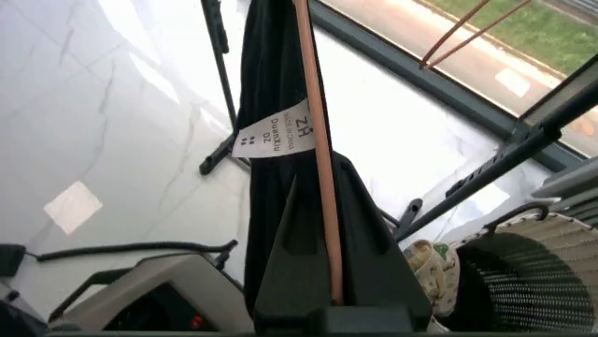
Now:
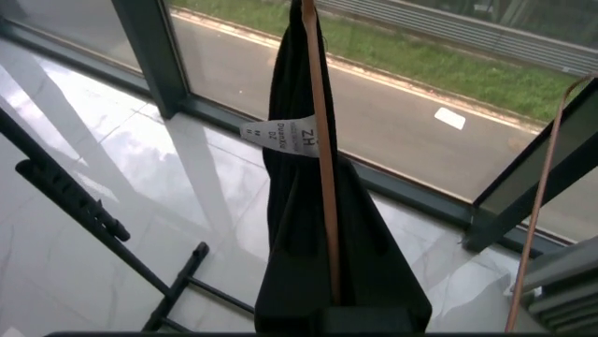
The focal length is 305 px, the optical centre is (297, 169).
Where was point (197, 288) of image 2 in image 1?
[231, 164]
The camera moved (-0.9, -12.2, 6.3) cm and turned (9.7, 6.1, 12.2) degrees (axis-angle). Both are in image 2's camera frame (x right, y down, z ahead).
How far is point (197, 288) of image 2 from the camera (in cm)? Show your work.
In image 1: (231, 164)
Lens distortion: small
With the camera's turn undone = (231, 164) rotated by (-9.7, -6.1, -12.2) degrees = (201, 235)
Parallax in y = 235 − 288 = -53 px
Pixels from centre = 235 − 169 = 66 px
Depth = (focal length × move down − pixels from centre × move ahead) / parallax = (305 × (-12.2) − 66 × 6.3) / (-53) = (-3721 − 415.8) / (-53) = -4136.8 / (-53) = 78.1 cm
